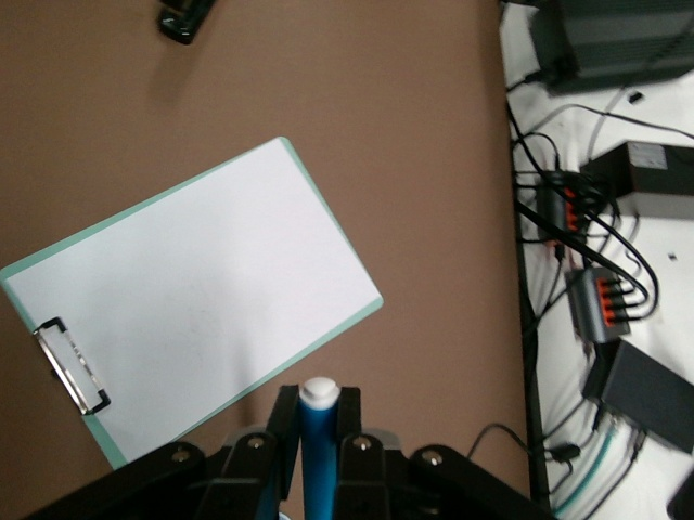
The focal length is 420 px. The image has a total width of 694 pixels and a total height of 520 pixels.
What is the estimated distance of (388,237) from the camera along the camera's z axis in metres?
0.486

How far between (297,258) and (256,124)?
15.8cm

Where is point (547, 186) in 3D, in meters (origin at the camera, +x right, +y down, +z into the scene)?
(0.245, -0.093, 0.519)

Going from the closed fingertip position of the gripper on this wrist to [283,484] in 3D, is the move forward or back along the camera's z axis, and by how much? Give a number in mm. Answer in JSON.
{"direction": "back", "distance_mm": 37}

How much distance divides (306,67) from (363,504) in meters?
0.493

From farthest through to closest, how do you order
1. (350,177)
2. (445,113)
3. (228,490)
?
(445,113) → (350,177) → (228,490)

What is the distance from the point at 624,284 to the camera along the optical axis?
534 millimetres

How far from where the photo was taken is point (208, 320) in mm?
423

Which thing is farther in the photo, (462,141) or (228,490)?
(462,141)

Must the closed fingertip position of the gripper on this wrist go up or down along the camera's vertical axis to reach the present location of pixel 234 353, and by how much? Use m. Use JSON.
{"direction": "down", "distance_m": 0.033}

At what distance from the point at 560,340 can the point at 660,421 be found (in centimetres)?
15.4

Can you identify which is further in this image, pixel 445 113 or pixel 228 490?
pixel 445 113

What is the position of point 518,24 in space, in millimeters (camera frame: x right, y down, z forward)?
(237, -334, 583)

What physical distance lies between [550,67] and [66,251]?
2.021 ft

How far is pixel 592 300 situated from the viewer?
511 millimetres

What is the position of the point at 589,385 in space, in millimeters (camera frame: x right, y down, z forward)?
(297, 153, 517)

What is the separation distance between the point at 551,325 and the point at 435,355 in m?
0.164

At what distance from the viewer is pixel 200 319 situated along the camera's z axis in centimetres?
42.1

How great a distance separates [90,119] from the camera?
0.424 metres

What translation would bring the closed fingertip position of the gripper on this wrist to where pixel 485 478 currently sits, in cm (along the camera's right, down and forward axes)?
(4.4, -0.7, -6.2)

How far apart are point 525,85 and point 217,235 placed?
1.471 ft

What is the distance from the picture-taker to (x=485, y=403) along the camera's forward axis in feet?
1.594

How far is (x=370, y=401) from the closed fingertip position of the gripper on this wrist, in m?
0.305

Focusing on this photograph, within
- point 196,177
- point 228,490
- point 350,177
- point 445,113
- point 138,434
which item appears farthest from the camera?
point 445,113

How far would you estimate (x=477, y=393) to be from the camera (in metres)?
0.485

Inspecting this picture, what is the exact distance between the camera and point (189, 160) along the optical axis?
17.43 inches

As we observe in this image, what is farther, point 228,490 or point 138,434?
point 138,434
